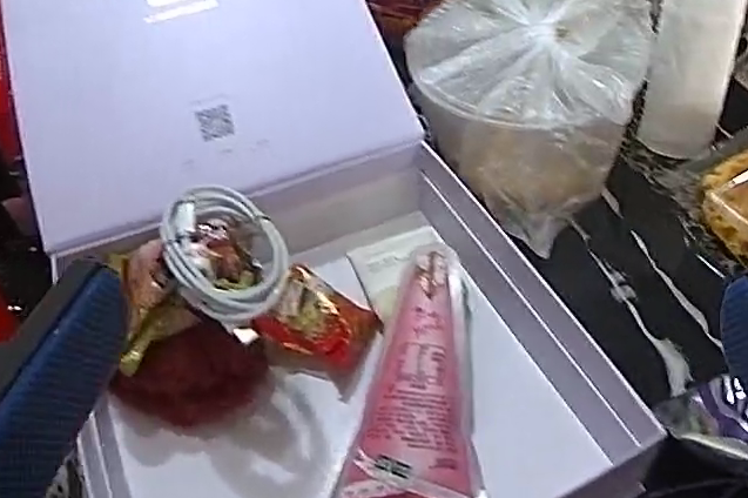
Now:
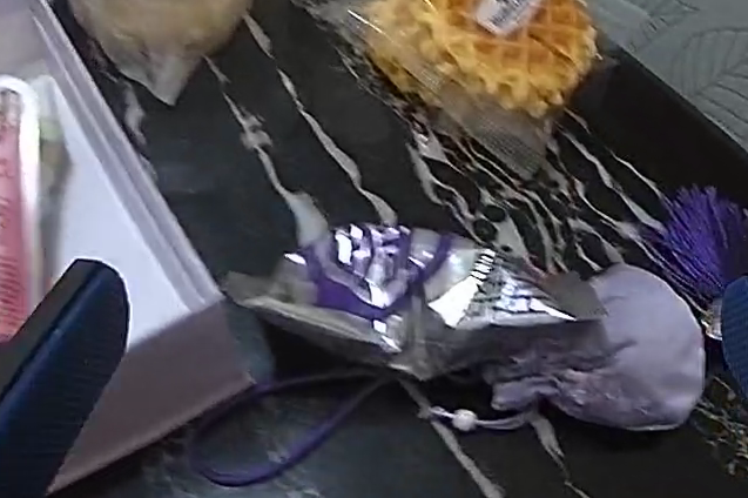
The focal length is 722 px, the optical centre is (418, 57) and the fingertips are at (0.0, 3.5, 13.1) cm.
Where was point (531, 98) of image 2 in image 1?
out of view
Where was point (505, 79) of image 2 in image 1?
out of view
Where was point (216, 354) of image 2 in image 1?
[635, 471]
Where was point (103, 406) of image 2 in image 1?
out of view
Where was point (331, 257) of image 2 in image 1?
[722, 398]
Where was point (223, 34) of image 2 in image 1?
[589, 200]
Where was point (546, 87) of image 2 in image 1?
out of view
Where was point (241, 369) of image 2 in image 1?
[637, 480]
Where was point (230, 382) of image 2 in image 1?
[630, 491]
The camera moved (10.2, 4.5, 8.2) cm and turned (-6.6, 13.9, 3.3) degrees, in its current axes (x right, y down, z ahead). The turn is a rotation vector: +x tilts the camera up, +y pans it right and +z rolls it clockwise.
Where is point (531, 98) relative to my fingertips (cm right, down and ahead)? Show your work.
Match in image 1: out of view, so can't triangulate
Depth by eye ≈ 32.0 cm
Right of the camera = (x - centre x) × depth / focal length = (531 - 418) × 32.0 / 722 = 5.0 cm
Down from the camera = (y - centre y) × depth / focal length = (98 - 57) × 32.0 / 722 = 1.8 cm
Offset = (right, down, depth) - fingertips = (5.0, 1.8, 32.0) - (0.0, 3.5, 13.1) = (5.0, -1.7, 18.9) cm
Would the fingertips close on that exact spot? no
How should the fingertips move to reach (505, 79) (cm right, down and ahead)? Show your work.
Match in image 1: out of view, so can't triangulate
Depth by eye ≈ 31.6 cm
Right of the camera = (x - centre x) × depth / focal length = (505 - 418) × 31.6 / 722 = 3.8 cm
Down from the camera = (y - centre y) × depth / focal length = (79 - 57) × 31.6 / 722 = 1.0 cm
Offset = (right, down, depth) - fingertips = (3.8, 1.0, 31.6) - (0.0, 3.5, 13.1) = (3.8, -2.5, 18.5) cm
Would the fingertips close on that exact spot? no
